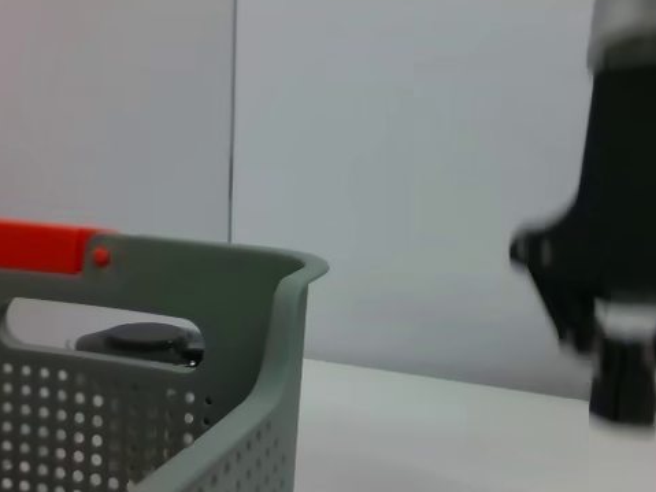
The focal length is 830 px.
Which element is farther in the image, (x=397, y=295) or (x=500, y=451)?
(x=397, y=295)

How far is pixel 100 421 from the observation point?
1.333 feet

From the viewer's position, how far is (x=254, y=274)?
0.37m

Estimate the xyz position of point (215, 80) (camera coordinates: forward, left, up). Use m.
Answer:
(0.850, 0.114, 0.168)

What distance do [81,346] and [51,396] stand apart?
5.8cm

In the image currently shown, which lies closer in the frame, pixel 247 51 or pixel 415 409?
pixel 415 409

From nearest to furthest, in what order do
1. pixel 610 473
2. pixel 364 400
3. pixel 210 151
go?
pixel 610 473, pixel 364 400, pixel 210 151

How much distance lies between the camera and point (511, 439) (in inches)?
25.89

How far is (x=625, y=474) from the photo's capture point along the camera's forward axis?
60.5 centimetres

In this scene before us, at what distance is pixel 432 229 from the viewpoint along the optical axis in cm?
82.1

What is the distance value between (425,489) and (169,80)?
504 millimetres

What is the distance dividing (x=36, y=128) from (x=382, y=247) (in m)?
0.39

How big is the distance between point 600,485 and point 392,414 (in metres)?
0.18

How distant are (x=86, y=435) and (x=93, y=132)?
543 mm

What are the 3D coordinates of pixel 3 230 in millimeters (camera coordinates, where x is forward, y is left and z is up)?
(411, 159, 7)

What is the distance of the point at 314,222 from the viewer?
0.85 m

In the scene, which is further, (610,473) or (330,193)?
(330,193)

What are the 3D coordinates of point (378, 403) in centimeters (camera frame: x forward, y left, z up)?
(71.9, -4.4, -13.6)

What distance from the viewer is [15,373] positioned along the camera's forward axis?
0.41m

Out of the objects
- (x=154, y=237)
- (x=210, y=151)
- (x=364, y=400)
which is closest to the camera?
(x=154, y=237)

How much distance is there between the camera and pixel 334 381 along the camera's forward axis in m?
0.77

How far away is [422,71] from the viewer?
0.81 m

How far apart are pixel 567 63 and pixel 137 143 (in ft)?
1.43
